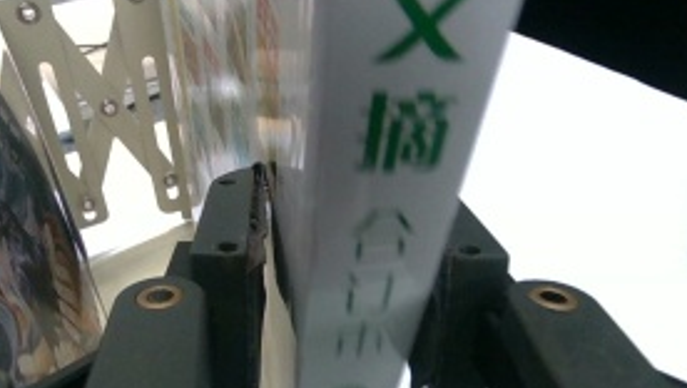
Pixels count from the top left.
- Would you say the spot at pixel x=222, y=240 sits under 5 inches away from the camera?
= yes
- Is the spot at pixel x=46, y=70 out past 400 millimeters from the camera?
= no
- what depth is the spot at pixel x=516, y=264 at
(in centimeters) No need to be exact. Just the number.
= 33
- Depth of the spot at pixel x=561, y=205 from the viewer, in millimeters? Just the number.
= 385
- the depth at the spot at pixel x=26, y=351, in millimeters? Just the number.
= 172
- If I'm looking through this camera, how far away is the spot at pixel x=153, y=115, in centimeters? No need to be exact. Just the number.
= 29
